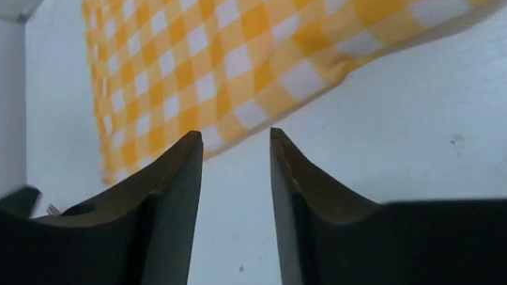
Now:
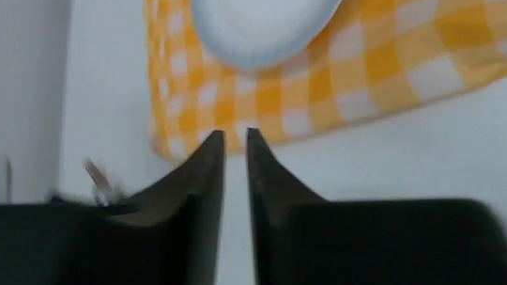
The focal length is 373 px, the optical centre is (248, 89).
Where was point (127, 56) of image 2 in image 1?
[77, 100]
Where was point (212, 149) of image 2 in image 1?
on the gripper
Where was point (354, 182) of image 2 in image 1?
[262, 180]
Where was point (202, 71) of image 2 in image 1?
[137, 104]
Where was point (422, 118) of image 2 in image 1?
[303, 115]
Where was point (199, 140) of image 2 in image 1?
[139, 166]
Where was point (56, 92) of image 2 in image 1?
[19, 145]
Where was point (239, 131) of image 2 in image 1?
hidden
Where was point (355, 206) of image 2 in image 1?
on the gripper
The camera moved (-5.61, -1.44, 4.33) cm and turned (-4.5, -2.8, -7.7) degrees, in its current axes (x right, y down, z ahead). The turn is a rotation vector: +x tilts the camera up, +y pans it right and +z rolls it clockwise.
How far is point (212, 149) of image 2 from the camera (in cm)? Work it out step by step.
Match in image 1: it moves with the camera, so can't triangulate
Estimated depth ≈ 12.1 cm
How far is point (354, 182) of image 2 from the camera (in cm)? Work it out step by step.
Match in image 1: (262, 180)
Lens distortion: small
Corrected for the turn = (262, 180) rotated by (4.5, 2.8, 7.7) degrees = (270, 152)
Disparity in x = 270 − 354 = -84 px
Pixels from centre = 270 − 248 = 22 px
Depth = (focal length × move right − pixels from centre × move ahead) ÷ disparity = (373 × (-5.61) − 22 × 4.33) ÷ (-84) = (-2092.53 − 95.26) ÷ (-84) = -2187.79 ÷ (-84) = 26.0 cm
